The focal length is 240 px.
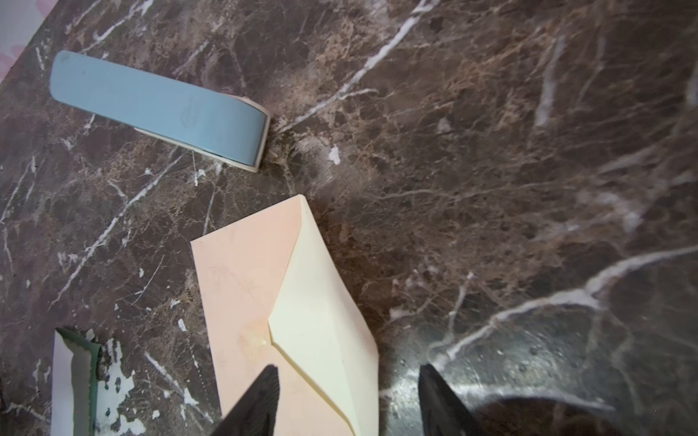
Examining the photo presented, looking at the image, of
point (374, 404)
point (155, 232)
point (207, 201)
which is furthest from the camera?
point (155, 232)

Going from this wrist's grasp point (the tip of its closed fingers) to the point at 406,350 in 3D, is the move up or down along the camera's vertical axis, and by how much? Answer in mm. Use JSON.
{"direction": "down", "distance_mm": 22}

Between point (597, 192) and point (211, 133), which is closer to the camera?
point (597, 192)

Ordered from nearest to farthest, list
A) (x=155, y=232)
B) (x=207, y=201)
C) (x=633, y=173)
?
1. (x=633, y=173)
2. (x=207, y=201)
3. (x=155, y=232)

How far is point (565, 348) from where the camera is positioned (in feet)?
0.384

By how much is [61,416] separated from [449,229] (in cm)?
40.0

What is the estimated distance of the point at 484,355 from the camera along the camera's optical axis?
5.08 inches

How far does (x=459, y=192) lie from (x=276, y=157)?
0.125 meters

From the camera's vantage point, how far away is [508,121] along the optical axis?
0.128m

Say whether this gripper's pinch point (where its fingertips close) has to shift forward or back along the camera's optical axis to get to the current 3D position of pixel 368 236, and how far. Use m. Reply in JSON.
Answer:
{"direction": "forward", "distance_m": 0.059}

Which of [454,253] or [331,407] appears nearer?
[454,253]

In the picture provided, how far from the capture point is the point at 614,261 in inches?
4.39

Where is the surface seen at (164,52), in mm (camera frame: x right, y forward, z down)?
(-169, 226, -144)

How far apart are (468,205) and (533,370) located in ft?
0.271

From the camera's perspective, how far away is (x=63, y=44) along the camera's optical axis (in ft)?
0.964

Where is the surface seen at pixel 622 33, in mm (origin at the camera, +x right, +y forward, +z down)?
(126, 112, -80)

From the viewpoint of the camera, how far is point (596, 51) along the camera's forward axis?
0.115 meters

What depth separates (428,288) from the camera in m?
0.139

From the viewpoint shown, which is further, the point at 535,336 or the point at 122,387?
the point at 122,387

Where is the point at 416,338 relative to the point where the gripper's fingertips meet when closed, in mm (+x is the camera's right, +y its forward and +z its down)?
(41, 47, 15)

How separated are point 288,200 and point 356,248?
0.059 metres

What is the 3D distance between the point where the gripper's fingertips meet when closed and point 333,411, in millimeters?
91

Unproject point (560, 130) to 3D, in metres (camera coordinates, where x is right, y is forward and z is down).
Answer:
(0.104, 0.120, -0.040)

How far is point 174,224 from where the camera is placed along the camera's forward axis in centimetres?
21.7

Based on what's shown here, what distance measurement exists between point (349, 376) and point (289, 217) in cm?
10.4

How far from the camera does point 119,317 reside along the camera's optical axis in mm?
242

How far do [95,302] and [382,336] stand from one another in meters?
0.308
